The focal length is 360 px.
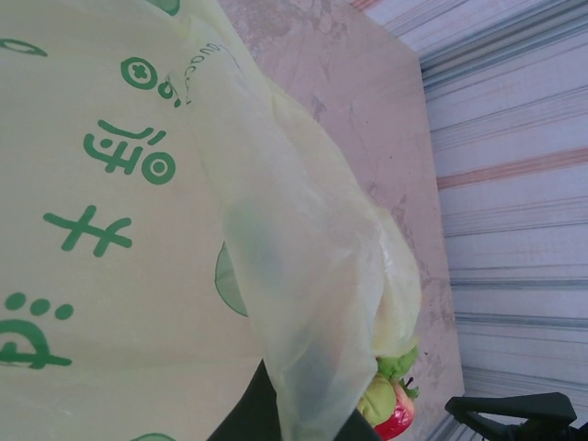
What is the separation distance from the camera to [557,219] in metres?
0.651

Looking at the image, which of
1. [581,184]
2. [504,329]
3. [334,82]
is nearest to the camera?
[334,82]

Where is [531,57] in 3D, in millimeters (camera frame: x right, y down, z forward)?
(453, -302, 665)

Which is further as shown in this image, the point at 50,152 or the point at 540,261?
the point at 540,261

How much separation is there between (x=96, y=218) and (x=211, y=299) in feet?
0.378

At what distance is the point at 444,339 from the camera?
0.671 meters

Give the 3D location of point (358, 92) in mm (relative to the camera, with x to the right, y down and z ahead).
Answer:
(106, -195, 554)

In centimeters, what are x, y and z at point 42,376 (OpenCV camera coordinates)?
(-16.1, 10.3, 23.0)

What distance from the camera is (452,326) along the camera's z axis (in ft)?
2.312

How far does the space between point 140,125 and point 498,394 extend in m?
0.828

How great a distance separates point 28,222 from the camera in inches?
9.19

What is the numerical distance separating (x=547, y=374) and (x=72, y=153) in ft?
2.751

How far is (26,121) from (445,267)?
701mm

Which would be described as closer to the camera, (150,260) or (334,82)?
(150,260)

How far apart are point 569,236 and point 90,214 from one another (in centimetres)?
75.4

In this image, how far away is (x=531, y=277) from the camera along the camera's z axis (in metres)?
0.681

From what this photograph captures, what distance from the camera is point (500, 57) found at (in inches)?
27.56

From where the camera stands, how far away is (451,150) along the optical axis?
0.773m

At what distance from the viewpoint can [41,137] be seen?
24.6cm

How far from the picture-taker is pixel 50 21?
9.66 inches

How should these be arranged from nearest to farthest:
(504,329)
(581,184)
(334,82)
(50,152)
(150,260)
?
1. (50,152)
2. (150,260)
3. (334,82)
4. (581,184)
5. (504,329)

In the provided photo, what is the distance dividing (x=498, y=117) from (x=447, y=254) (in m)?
0.300

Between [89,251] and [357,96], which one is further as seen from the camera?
[357,96]
